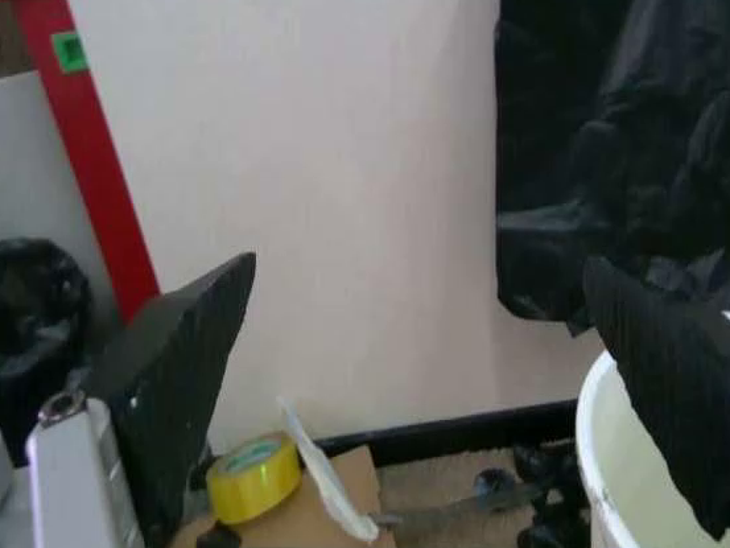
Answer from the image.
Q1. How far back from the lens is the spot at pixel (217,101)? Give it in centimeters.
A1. about 49.3cm

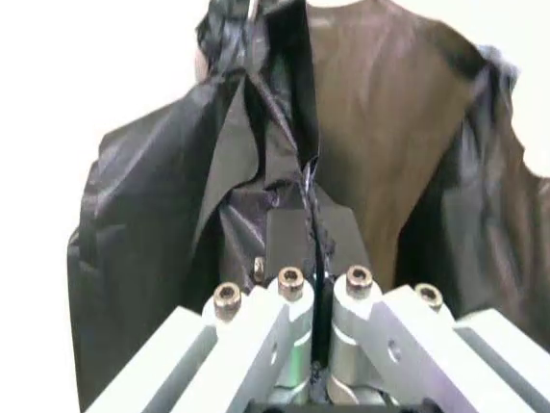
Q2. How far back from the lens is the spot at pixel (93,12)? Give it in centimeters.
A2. about 24.1cm

